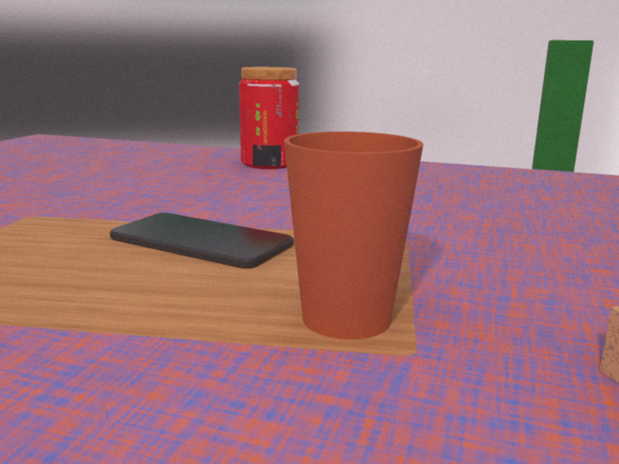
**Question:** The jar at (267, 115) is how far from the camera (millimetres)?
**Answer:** 803 millimeters.

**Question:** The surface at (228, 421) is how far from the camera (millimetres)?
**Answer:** 277 millimeters.

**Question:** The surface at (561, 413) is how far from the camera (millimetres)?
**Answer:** 286 millimeters.

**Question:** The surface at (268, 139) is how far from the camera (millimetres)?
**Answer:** 813 millimeters.

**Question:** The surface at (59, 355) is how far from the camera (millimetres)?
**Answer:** 332 millimeters.

